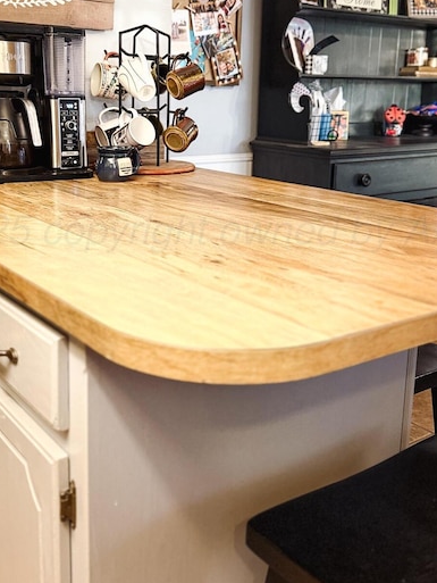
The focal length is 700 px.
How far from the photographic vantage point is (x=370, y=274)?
0.97m

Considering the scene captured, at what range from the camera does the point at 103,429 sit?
2.79 feet

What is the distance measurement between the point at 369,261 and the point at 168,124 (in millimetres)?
1314

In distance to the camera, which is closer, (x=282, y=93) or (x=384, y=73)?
(x=282, y=93)

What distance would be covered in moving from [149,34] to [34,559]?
1.72m

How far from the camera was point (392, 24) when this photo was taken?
352 centimetres

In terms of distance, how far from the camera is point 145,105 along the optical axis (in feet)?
7.48

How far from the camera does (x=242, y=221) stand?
4.40 feet

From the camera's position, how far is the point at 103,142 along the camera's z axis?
198 centimetres

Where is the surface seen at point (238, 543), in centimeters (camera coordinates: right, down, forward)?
(3, 37, 106)

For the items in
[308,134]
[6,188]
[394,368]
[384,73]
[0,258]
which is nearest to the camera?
[0,258]

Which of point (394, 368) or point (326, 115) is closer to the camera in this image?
point (394, 368)

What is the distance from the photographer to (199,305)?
0.81 metres

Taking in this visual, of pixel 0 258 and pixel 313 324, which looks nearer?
pixel 313 324

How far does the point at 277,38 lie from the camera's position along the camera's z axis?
3.03 m

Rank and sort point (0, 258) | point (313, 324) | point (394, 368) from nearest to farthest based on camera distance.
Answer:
point (313, 324) → point (0, 258) → point (394, 368)

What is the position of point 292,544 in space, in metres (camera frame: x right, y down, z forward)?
(0.09, 0.33, 0.94)

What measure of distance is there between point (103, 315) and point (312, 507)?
1.48 ft

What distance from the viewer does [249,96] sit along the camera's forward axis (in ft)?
10.4

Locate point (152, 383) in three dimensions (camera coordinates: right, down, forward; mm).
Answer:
(-82, 113, 879)

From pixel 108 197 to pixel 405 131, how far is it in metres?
2.63

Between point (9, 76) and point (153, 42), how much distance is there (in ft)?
2.17

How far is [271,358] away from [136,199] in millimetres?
958
